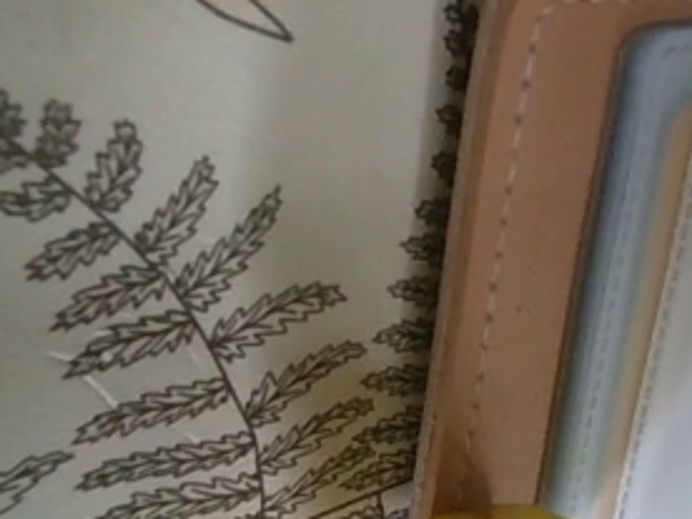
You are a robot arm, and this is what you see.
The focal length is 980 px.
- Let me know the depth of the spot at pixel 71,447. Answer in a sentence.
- I'd say 2.8 inches.
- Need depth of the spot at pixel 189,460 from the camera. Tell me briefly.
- Somewhere near 3.1 inches.
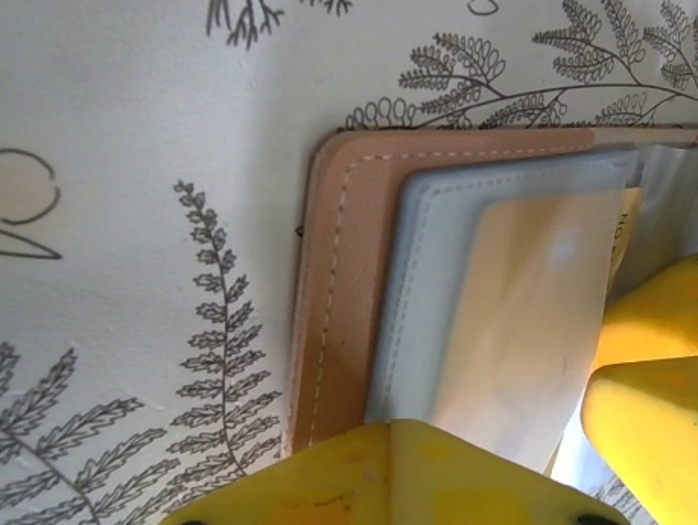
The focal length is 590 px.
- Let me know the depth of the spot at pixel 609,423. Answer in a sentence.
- I'd say 4.2 inches.
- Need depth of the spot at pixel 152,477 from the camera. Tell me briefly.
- Somewhere near 3.1 inches.
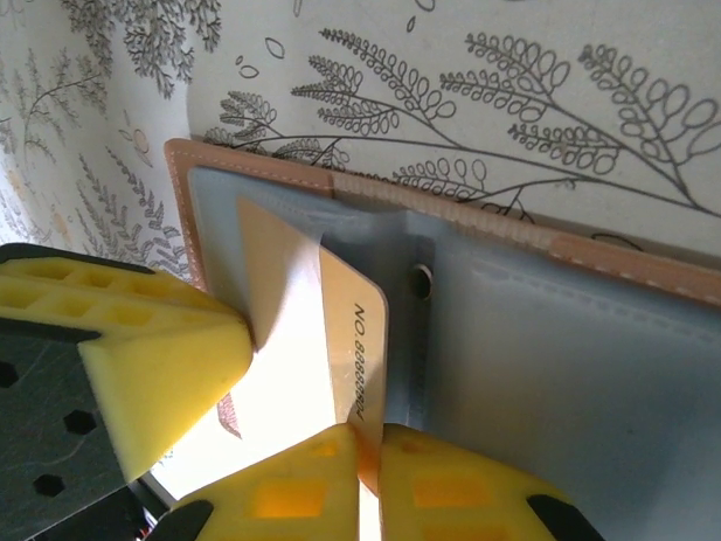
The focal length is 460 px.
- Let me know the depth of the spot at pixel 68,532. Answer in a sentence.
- I'd say 13.5 inches.
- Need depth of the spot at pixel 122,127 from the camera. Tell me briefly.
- Somewhere near 5.7 inches.
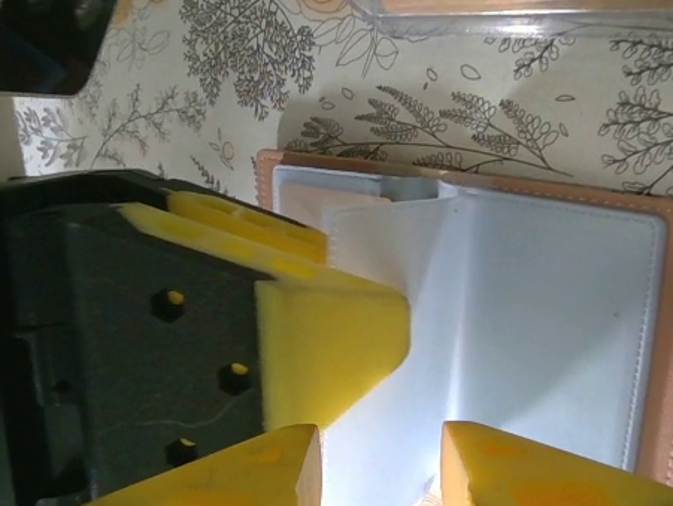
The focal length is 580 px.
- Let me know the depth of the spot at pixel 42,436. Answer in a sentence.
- I'd say 4.7 inches.
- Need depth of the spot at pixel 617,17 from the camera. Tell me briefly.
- Somewhere near 5.2 inches.
